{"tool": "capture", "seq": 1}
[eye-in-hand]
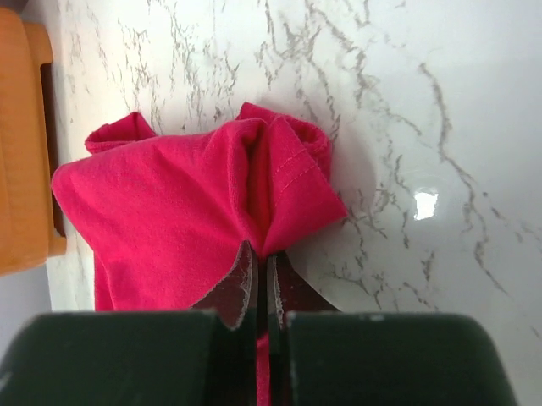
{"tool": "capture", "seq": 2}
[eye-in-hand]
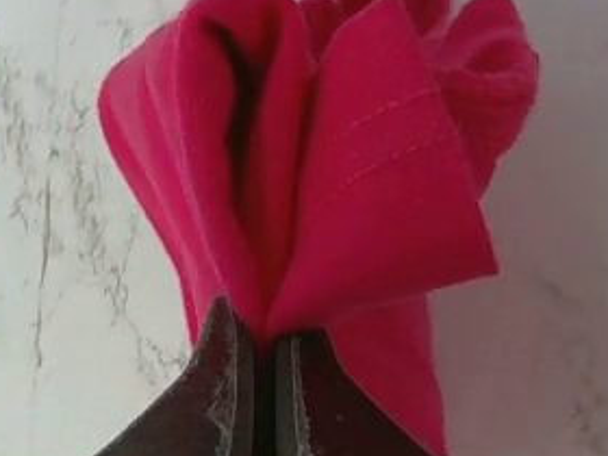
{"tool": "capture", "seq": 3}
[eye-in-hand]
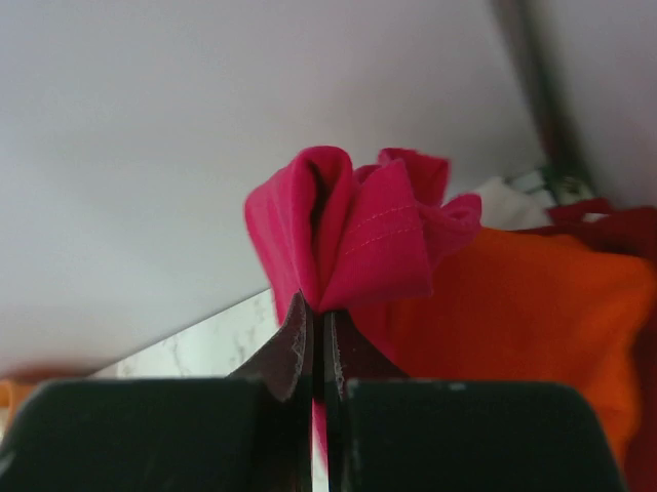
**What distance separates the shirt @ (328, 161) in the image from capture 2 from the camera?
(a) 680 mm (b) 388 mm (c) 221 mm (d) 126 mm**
d

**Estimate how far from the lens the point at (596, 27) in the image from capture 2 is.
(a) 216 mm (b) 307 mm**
b

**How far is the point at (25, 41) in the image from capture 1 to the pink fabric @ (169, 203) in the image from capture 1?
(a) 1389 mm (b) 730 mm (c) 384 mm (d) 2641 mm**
c

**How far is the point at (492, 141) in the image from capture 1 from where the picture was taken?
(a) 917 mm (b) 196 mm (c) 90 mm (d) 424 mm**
c

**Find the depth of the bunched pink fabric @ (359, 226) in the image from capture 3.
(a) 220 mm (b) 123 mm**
b

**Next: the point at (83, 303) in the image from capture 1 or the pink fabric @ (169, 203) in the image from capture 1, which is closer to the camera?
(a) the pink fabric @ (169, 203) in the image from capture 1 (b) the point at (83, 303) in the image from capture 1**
a

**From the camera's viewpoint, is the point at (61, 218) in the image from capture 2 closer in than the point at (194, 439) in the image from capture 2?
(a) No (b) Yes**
a

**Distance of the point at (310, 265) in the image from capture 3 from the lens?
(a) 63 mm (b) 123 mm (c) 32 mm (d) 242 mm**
b

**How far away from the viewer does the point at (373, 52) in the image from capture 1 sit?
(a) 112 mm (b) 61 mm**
a

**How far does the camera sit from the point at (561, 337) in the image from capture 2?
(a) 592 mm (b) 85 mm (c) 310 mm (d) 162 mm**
c

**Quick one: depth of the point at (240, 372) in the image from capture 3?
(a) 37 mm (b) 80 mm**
b

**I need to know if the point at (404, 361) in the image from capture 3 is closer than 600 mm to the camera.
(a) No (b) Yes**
b

